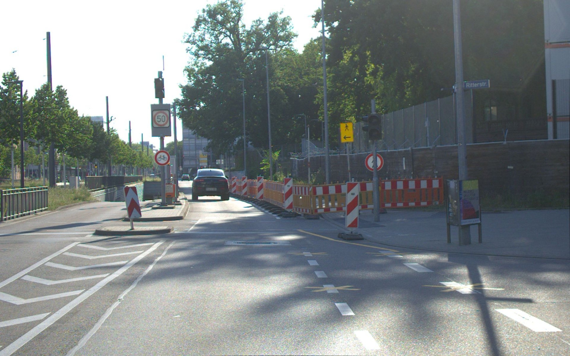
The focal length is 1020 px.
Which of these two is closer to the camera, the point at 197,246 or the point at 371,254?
the point at 371,254

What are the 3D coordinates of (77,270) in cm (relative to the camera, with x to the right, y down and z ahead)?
(-321, 149, 1587)

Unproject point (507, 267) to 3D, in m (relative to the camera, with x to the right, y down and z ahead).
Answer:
(3.53, 1.46, 16.00)

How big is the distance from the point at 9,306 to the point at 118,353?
11.6ft

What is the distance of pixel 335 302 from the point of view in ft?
38.1

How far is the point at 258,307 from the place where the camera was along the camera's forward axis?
11340mm

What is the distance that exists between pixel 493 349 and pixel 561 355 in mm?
609

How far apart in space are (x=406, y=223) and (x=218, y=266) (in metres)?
12.7

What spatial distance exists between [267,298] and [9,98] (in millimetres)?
32988

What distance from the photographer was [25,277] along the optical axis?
48.5ft

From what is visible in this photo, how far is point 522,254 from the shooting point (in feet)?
59.6

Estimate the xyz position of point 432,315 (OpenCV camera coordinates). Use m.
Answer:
(1.55, 1.45, 10.53)

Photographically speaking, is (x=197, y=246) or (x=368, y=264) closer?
(x=368, y=264)

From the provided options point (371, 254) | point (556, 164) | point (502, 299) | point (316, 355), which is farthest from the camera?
point (556, 164)

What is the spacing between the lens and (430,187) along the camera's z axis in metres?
32.8

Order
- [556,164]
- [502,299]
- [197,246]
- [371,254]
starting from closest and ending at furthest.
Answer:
[502,299] < [371,254] < [197,246] < [556,164]

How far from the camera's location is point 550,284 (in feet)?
43.4

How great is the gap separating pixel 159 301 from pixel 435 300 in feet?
10.5

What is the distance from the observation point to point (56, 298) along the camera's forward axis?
12353mm

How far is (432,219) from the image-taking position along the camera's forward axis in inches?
1135

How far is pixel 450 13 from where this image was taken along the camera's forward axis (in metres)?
52.5

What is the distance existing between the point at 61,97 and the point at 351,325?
45589 millimetres

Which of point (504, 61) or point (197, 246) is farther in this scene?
point (504, 61)
